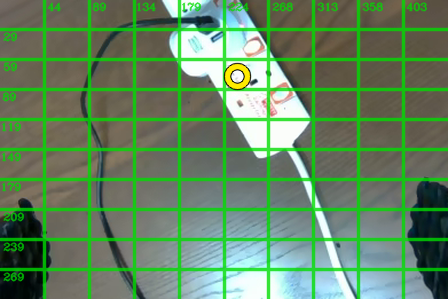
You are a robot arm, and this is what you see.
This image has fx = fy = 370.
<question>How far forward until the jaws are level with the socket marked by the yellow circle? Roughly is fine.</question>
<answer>27 cm</answer>
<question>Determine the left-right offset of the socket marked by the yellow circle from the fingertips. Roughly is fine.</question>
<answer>2 cm to the right</answer>
